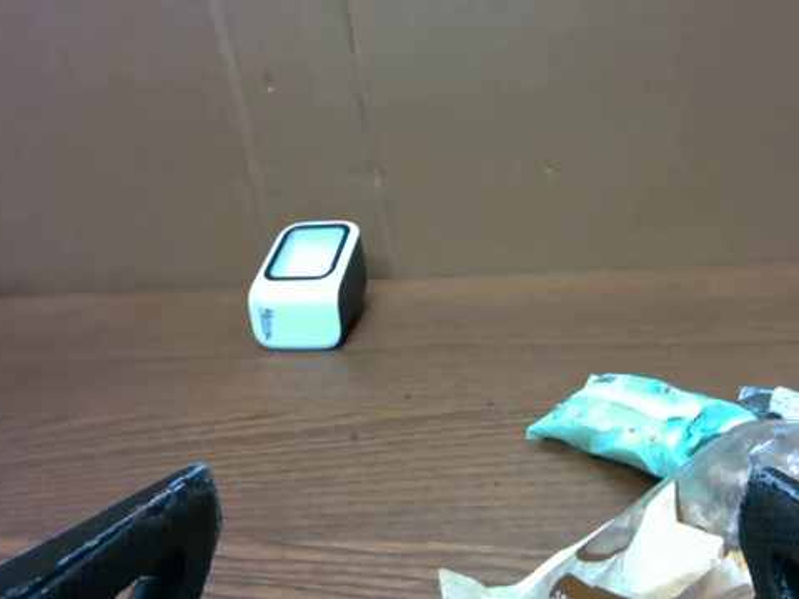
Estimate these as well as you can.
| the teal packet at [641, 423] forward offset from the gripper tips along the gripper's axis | 18.9 centimeters |
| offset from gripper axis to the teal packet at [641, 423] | right by 9.7 centimeters and down by 13.0 centimeters |
